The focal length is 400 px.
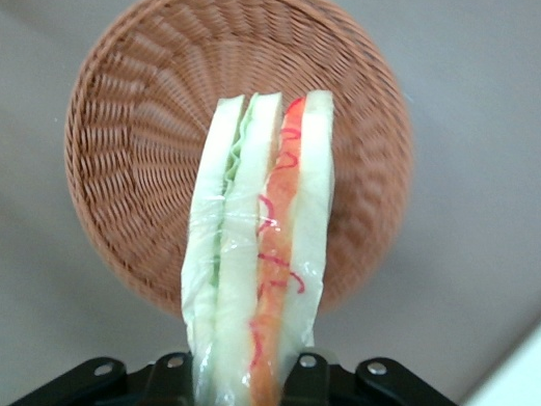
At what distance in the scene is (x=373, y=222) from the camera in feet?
1.066

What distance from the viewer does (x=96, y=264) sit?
1.411 feet

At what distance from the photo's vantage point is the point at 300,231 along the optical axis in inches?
5.26

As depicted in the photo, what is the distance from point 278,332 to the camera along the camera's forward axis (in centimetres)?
11.6

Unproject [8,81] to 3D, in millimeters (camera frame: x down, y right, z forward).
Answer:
(-122, -262, 408)

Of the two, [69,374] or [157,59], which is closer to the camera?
[69,374]

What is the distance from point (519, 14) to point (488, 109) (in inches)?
3.08

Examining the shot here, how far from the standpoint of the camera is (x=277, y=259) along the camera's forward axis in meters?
0.128

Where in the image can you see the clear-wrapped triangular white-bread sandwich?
(261, 268)

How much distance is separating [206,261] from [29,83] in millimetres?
374

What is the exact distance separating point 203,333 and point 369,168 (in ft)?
0.815

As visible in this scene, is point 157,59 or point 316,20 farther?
point 157,59

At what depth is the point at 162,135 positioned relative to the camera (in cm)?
37.7

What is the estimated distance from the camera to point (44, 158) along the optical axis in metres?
0.417

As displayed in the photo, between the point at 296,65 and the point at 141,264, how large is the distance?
0.227 meters

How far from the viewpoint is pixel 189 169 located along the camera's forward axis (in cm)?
37.5

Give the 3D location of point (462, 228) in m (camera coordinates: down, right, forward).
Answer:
(0.024, 0.174, 0.358)

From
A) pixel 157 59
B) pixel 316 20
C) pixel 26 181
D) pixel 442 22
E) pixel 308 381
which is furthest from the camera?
pixel 26 181
